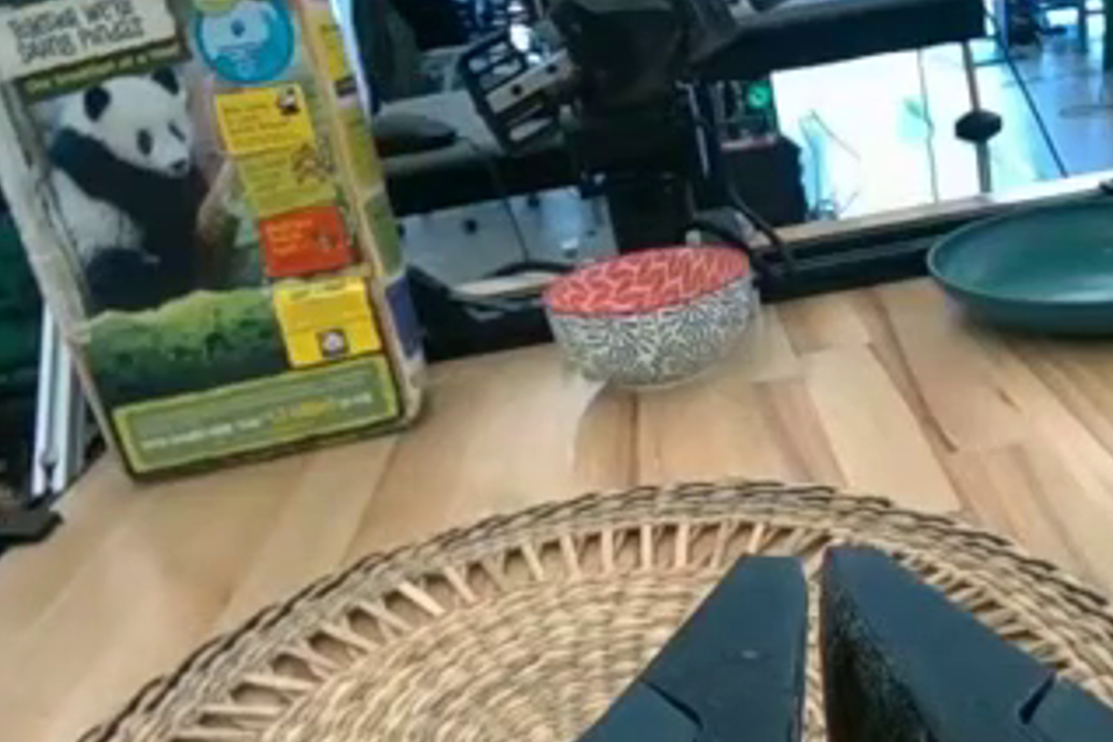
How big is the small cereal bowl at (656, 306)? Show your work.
True size ≈ 11.8 cm
Edges: (557, 342), (754, 293)
Size in the image = √((754 − 557)² + (342 − 293)²) = 203 px
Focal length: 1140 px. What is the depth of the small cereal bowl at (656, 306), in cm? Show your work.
Distance from the camera = focal length × true size / size in the image = 1140 × 11.8 / 203 = 66.3 cm
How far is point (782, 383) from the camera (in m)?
0.624
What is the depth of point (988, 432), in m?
0.524
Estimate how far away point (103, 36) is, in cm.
55.7
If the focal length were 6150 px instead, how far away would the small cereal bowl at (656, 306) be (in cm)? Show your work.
Distance from the camera = focal length × true size / size in the image = 6150 × 11.8 / 203 = 357.5 cm
